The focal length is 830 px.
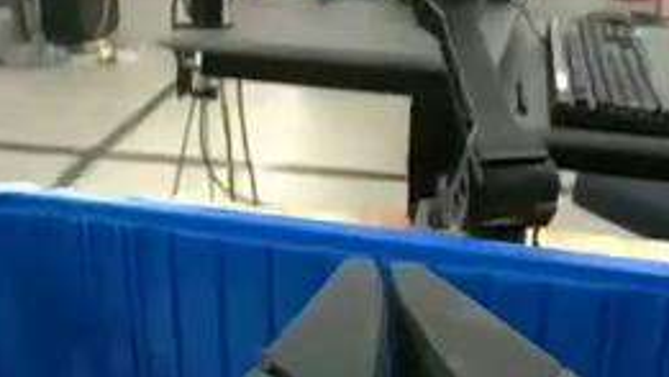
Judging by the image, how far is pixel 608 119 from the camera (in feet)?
3.673

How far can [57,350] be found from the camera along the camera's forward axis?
58.4cm

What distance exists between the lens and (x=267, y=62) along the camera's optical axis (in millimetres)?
1104

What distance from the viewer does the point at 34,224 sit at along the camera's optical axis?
1.833 ft

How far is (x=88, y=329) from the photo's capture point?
57.5 cm

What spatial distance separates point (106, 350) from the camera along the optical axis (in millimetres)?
576

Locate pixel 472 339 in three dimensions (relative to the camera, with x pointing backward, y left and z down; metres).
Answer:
(-0.081, -0.013, 0.014)

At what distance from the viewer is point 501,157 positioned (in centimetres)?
70.4

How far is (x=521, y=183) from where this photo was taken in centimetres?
70.0

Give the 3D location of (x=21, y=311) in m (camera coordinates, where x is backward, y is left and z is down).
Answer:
(-0.578, 0.219, 0.086)

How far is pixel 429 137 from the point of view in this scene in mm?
1058
